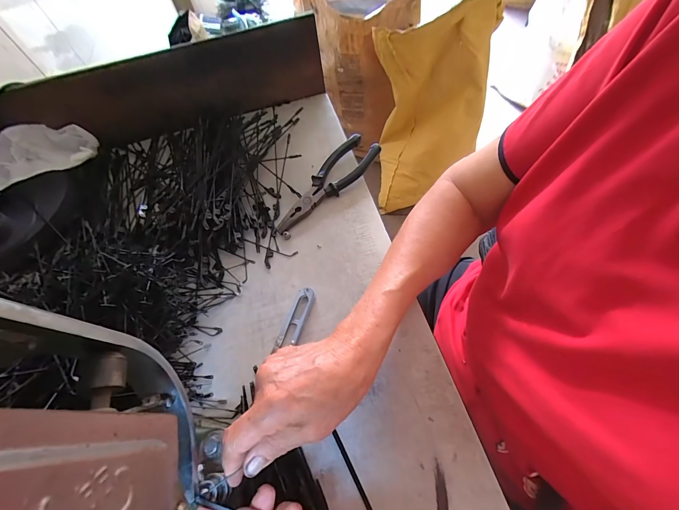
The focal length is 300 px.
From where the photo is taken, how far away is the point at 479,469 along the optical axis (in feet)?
0.849

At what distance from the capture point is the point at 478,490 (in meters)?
0.252

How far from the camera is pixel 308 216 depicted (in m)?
0.397

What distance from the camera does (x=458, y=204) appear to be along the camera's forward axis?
0.303 metres

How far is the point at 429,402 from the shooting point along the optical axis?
0.288 meters

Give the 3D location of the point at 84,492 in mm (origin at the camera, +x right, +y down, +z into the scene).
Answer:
(-82, 77, 99)

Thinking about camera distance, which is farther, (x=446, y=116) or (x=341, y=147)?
(x=446, y=116)

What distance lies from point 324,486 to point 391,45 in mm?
970

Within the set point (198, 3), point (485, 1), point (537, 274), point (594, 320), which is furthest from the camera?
point (198, 3)

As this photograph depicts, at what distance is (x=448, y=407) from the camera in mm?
286

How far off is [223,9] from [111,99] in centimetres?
146.4

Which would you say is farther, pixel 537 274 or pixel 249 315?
pixel 249 315

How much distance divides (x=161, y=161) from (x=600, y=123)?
0.528m

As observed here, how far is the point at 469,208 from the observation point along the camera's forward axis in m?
0.305

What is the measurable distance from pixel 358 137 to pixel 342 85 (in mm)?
757

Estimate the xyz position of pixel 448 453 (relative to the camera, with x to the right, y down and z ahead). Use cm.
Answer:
(9.5, 17.3, 26.6)

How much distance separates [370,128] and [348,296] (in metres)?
1.123

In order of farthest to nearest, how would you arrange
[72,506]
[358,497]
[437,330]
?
[437,330] > [358,497] > [72,506]

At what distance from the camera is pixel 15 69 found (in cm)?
64.2

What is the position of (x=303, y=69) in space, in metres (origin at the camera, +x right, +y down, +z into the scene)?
(-0.058, -0.298, 0.489)

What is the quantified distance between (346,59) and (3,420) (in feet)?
3.544

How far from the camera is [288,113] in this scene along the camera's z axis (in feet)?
1.669

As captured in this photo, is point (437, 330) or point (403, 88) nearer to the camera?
point (437, 330)
